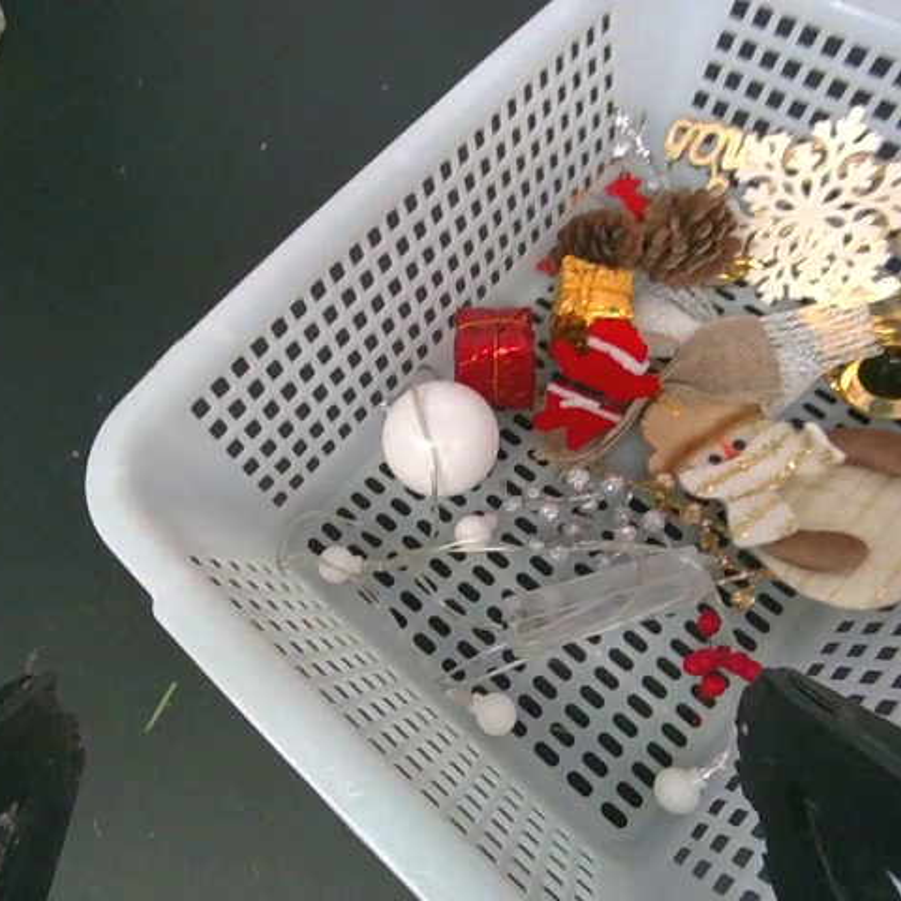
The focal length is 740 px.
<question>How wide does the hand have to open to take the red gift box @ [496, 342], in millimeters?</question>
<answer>33 mm.</answer>
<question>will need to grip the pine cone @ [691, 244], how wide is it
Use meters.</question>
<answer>0.042 m.</answer>
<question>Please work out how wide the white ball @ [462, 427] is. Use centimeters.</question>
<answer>4.6 cm.</answer>
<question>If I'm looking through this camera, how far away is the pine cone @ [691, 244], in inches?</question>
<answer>12.8 in.</answer>
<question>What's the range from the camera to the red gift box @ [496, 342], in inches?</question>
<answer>12.1 in.</answer>
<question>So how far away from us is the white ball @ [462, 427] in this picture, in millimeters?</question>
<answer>291 mm.</answer>
